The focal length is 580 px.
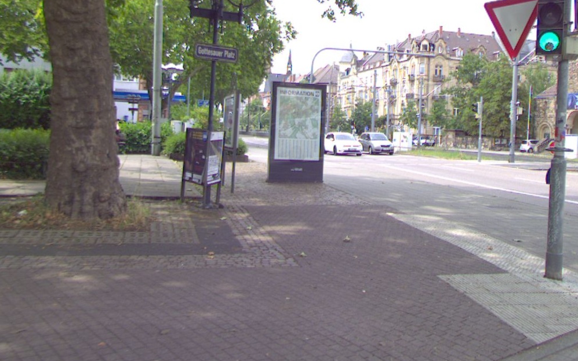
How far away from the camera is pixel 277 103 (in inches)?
551

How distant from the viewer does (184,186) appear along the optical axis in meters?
11.8

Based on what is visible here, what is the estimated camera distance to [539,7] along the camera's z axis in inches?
237

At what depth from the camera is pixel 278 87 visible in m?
13.9

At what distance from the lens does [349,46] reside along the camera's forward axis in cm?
2902

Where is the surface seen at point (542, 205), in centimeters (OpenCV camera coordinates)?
(535, 51, 1197)

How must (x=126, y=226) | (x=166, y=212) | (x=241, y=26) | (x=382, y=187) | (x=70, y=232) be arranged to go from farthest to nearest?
(x=241, y=26), (x=382, y=187), (x=166, y=212), (x=126, y=226), (x=70, y=232)

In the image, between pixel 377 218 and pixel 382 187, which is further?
pixel 382 187

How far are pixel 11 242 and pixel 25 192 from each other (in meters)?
3.50

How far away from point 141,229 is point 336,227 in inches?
106

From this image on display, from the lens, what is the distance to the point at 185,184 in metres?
10.0

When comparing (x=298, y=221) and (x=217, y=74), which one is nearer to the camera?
(x=298, y=221)

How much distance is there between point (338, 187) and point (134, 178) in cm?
449

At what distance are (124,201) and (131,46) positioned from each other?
39.3 metres

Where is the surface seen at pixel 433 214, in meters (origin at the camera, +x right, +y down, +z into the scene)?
(2.47, 0.55, 9.74)

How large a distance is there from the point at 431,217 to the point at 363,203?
1.53 m

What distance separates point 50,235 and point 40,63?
64.4 m

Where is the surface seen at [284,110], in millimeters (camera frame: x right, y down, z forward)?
(-91, -1655, 14050)

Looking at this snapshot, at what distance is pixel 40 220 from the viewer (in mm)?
7467

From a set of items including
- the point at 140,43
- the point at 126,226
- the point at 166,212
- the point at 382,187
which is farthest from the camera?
the point at 140,43

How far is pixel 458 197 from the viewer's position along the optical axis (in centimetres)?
1262

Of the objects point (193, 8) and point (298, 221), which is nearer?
point (298, 221)

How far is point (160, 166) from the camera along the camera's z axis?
17.1m
